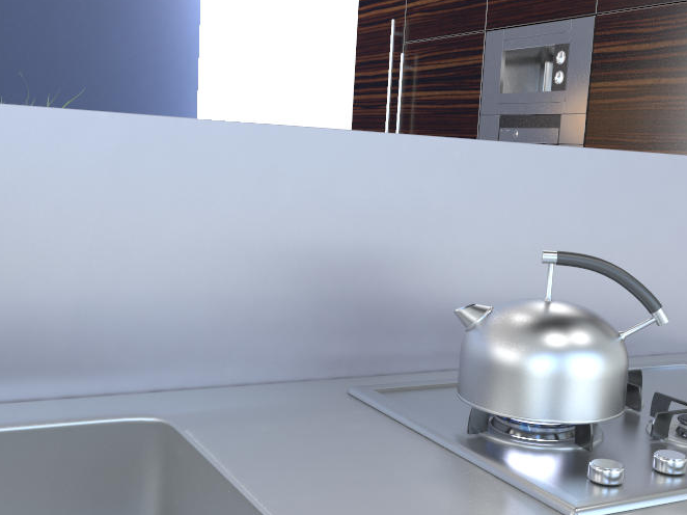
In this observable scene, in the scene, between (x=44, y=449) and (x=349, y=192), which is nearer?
(x=44, y=449)

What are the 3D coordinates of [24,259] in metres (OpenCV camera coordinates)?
(-0.42, 0.00, 1.23)

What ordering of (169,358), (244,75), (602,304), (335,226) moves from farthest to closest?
(244,75) → (602,304) → (335,226) → (169,358)

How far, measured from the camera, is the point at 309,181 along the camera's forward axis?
1401 millimetres

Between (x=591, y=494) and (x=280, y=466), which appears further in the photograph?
(x=280, y=466)

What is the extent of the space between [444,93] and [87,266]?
381 cm

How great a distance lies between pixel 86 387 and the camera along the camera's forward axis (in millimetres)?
1290

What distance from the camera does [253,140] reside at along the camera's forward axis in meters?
1.35

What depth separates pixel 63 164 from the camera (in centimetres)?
124

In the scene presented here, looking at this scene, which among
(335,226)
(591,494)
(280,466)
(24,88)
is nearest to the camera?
(591,494)

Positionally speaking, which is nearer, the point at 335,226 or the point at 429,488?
the point at 429,488

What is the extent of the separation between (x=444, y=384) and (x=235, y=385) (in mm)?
322

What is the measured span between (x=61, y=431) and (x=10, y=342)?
151 mm

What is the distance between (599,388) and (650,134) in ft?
8.81

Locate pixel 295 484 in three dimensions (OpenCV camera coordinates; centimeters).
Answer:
(-5, 24, 99)

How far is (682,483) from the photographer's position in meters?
1.01

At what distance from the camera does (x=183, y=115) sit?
7799 mm

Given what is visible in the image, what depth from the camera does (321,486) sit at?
3.23ft

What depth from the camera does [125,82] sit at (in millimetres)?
7559

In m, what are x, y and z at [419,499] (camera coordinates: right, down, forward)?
(0.08, 0.25, 0.96)

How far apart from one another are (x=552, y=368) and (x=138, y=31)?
23.0ft

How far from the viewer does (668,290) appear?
1.77 meters

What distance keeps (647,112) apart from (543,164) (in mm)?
2191
